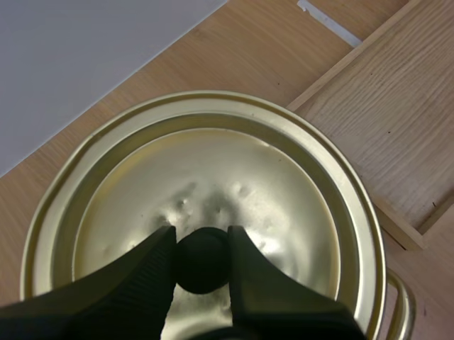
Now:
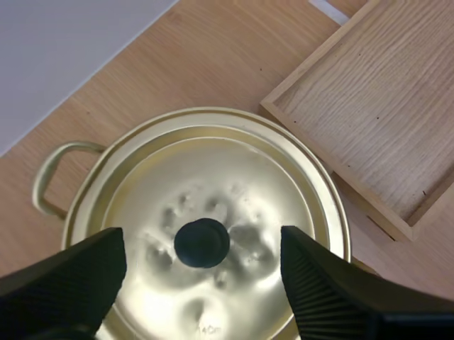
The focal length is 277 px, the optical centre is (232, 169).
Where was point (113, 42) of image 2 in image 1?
[141, 54]
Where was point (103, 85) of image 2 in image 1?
[130, 92]
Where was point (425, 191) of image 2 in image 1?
[434, 203]
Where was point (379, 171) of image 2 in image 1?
[391, 181]
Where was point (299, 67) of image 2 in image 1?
[315, 83]
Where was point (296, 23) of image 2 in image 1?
[313, 44]
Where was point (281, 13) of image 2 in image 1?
[298, 34]
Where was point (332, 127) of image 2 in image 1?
[345, 139]
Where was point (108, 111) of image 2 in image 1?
hidden
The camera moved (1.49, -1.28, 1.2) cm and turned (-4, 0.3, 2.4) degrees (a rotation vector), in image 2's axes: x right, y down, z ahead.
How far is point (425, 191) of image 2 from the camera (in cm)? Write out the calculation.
In image 1: (434, 203)
Lens distortion: small
With the camera's turn undone = (434, 203) rotated by (4, -0.3, -2.4) degrees = (432, 175)
Shift in y = 175 − 191 = -16 px
Pixels from centre = 175 − 169 = 6 px
Depth = (focal length × move down − pixels from centre × move ahead) ÷ shift = (277 × (-1.28) − 6 × 1.2) ÷ (-16) = (-354.56 − 7.2) ÷ (-16) = -361.76 ÷ (-16) = 22.6 cm
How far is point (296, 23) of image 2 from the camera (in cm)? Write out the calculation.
In image 1: (313, 44)
Lens distortion: small
With the camera's turn undone = (313, 44) rotated by (4, -0.3, -2.4) degrees = (308, 17)
Shift in x = 308 − 296 = 12 px
Pixels from centre = 308 − 232 = 76 px
Depth = (focal length × move right − pixels from centre × move ahead) ÷ shift = (277 × 1.49 − 76 × 1.2) ÷ 12 = (412.73 − 91.2) ÷ 12 = 321.53 ÷ 12 = 26.8 cm
